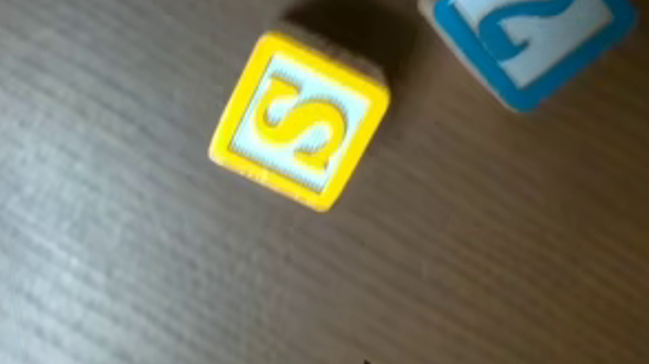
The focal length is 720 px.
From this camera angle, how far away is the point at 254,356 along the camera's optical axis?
0.20m

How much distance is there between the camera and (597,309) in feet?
0.63

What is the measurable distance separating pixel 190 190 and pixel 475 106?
7.5 cm

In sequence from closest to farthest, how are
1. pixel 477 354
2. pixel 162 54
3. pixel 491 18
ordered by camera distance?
pixel 491 18, pixel 162 54, pixel 477 354

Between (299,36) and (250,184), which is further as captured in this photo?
(250,184)

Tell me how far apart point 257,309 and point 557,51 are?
10.3 centimetres

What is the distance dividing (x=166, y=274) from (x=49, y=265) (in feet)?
0.11

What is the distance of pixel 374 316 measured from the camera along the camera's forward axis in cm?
19.6

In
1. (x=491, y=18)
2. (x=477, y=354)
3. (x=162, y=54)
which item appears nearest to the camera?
(x=491, y=18)

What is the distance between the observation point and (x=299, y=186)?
154mm

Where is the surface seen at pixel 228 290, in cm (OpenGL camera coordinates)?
(-2.6, -3.0, -19.5)

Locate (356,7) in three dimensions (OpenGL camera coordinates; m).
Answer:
(0.007, 0.041, -0.171)

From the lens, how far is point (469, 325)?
19.5cm

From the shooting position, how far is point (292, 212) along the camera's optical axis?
187 millimetres

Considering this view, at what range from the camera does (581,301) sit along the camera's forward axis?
0.19 m

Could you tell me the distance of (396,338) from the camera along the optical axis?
19.8 cm

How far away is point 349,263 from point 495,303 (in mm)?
40

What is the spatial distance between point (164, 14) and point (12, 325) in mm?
100

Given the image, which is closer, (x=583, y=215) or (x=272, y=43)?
(x=272, y=43)

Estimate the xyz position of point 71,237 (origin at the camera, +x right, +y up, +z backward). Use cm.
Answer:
(-6.9, -1.5, -19.1)

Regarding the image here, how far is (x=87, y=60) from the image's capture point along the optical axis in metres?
0.18

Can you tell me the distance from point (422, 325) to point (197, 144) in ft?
0.26

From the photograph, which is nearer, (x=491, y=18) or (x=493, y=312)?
(x=491, y=18)
